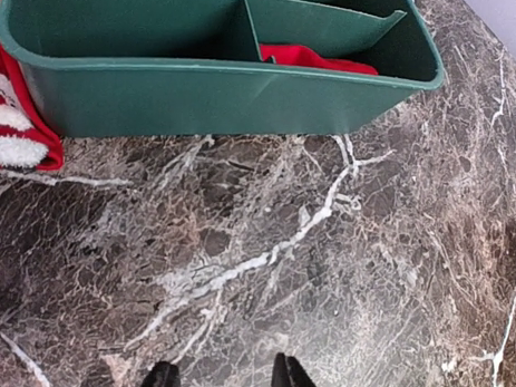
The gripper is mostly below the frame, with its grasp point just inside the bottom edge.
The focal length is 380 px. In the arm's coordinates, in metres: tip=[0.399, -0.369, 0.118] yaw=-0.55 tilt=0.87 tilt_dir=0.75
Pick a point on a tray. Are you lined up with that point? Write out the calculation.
Tray: pixel (205, 94)
Spot straight below the gripper: (165, 350)
Error right in the image ≈ 0.006 m
Error up in the image ≈ 0.111 m
Image right, in the arm's axes = (cos(yaw), sin(yaw)) = (cos(-0.55), sin(-0.55)) = (0.853, -0.523)
Image up, in the arm's axes = (-sin(yaw), cos(yaw)) = (0.523, 0.853)
Move = error right × image right + error up × image up = 0.006 × (0.853, -0.523) + 0.111 × (0.523, 0.853) = (0.063, 0.092) m
Target = tip + move = (0.399, -0.369) + (0.063, 0.092) = (0.462, -0.277) m
Length of the move = √(0.063² + 0.092²) = 0.112 m
Lined up (within 0.02 m)? 0.112 ≥ 0.02, so no
